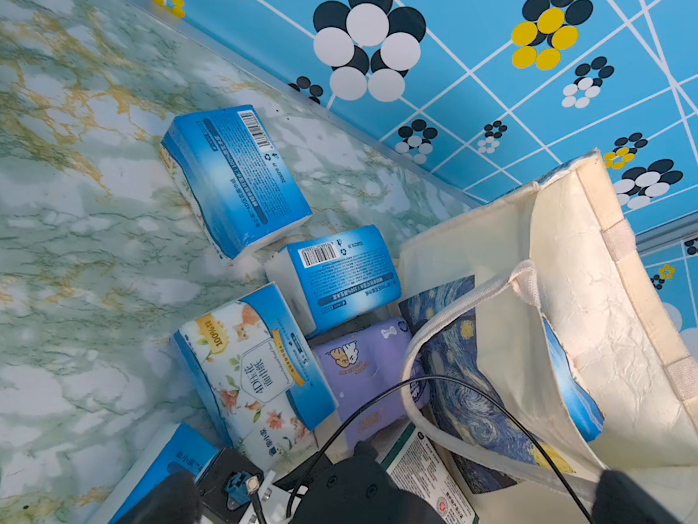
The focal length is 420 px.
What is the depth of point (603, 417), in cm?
45.8
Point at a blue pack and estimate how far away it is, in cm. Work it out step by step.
Position in the image: (221, 158)
Edges: (187, 200), (276, 149)
Size in pixels = √((276 - 187)² + (200 - 149)²) = 103 px
Physical size ≈ 10.3 cm
Depth = focal length · physical size / size in pixels = 420 · 10.3 / 103 = 42.0 cm
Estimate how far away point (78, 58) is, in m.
0.416
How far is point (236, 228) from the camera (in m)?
0.400
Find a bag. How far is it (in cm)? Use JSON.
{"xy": [564, 238], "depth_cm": 47.2}
